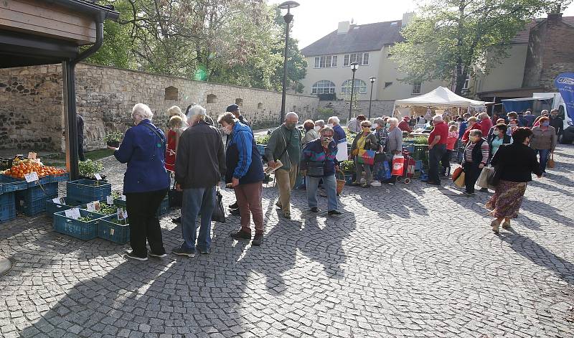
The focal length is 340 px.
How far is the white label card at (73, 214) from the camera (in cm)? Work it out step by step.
Endpoints: (64, 213), (80, 213)
Actual size ≈ 21.8 cm
Size in pixels = 80 - 64 = 16 px
Distance = focal length · actual size / size in pixels = 340 · 21.8 / 16 = 463.2 cm
